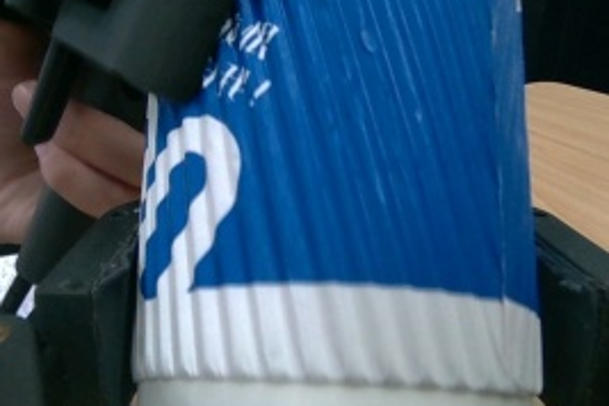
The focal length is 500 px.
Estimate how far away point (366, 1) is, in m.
0.061
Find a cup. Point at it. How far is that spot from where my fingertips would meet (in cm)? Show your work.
Where the fingertips would meet: pixel (318, 231), depth: about 11.2 cm
Cup: pixel (334, 158), depth: about 5.9 cm
Forward = object depth - fingertip depth = 5.9 - 11.2 = -5.3 cm
Right of the fingertips: about -0.2 cm
Down from the fingertips: about -1.2 cm
Distance = sqrt(forward^2 + right^2 + down^2) = sqrt((-5.3)^2 + (-0.2)^2 + (-1.2)^2) = 5.4 cm
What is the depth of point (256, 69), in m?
0.073
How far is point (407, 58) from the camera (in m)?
0.060
